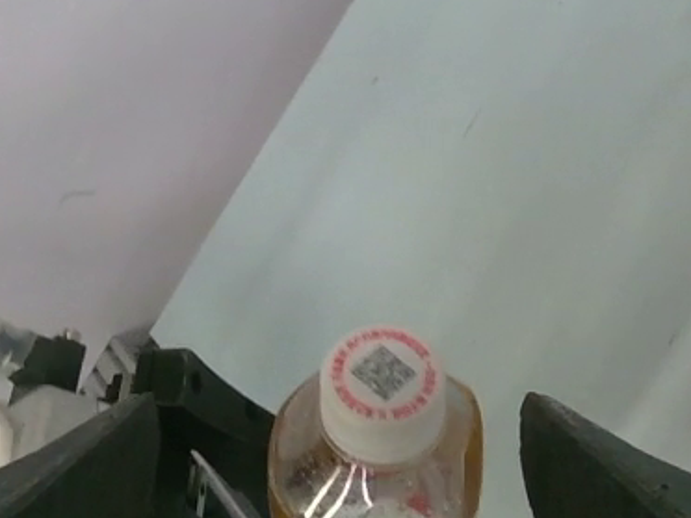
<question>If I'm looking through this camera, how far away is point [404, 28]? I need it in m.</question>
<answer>Maybe 0.673 m.</answer>
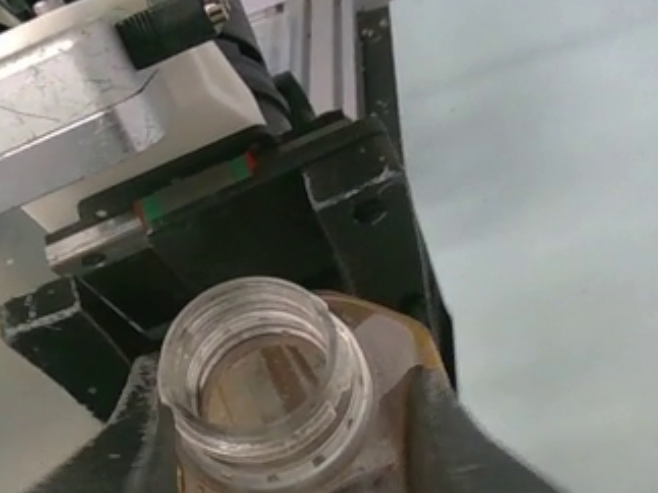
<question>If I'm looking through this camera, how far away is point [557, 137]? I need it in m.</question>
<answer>Maybe 0.539 m.</answer>
